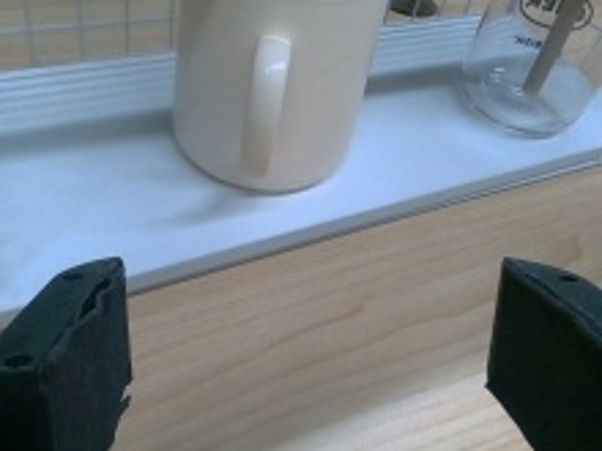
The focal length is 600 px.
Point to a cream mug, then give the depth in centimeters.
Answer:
[275, 53], 20.5 centimeters

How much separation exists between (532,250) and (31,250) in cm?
23.2

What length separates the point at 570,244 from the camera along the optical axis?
0.312m

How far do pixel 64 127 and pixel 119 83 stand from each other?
0.046 meters

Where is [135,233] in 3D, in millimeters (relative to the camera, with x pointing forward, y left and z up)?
(237, 68, -3)

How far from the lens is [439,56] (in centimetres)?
39.5

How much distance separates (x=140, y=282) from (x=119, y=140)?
8.2 cm

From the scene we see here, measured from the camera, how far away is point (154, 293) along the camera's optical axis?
0.236 metres

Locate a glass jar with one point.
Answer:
(559, 42)

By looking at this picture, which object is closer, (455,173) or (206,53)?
(206,53)

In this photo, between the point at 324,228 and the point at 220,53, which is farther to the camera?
the point at 324,228

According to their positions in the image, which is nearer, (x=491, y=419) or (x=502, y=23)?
(x=491, y=419)

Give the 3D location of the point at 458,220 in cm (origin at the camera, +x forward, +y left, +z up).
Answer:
(30.7, -7.8, 0.2)

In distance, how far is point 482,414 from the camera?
228mm

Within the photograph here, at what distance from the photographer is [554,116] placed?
1.087 feet

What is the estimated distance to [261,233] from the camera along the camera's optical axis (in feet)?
0.822

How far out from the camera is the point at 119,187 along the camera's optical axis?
0.834 ft

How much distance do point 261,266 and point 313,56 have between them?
0.298ft

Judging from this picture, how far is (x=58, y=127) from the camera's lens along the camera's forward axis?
27.5 centimetres
